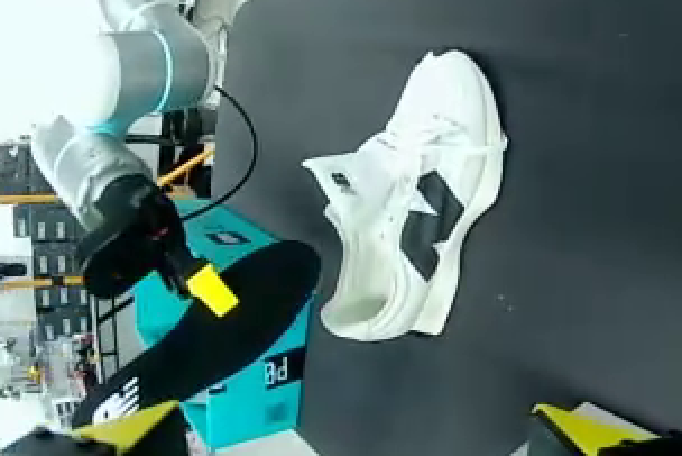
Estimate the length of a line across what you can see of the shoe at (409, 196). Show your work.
Physical size ≈ 23.2 cm
Edge pixels: (399, 103), (425, 333)
Size in the image = √((425 - 399)² + (333 - 103)²) = 231 px
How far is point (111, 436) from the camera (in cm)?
7.8
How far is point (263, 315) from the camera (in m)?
0.375
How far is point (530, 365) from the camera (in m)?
0.404
